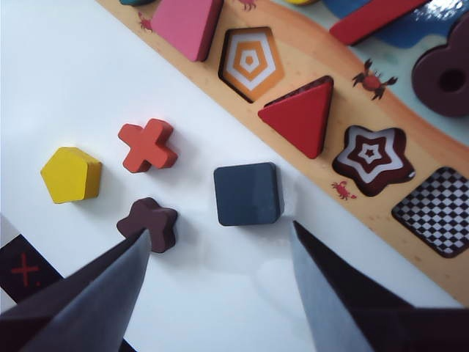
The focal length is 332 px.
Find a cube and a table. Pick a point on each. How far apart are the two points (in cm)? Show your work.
Cube: at (248, 194), depth ≈ 17.1 cm
Table: at (66, 81), depth ≈ 20.4 cm
Offset in the image plane ≈ 12.9 cm
Depth offset = 20.4 - 17.1 = 3.3 cm
Straight-line distance = √(offset in the image plane² + depth offset²) = √(12.9² + 3.3²) = 13.3 cm
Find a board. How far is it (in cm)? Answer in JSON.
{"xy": [352, 212], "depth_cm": 17.0}
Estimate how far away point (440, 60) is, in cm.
12.4
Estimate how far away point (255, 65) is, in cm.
17.2
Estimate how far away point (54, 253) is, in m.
0.23
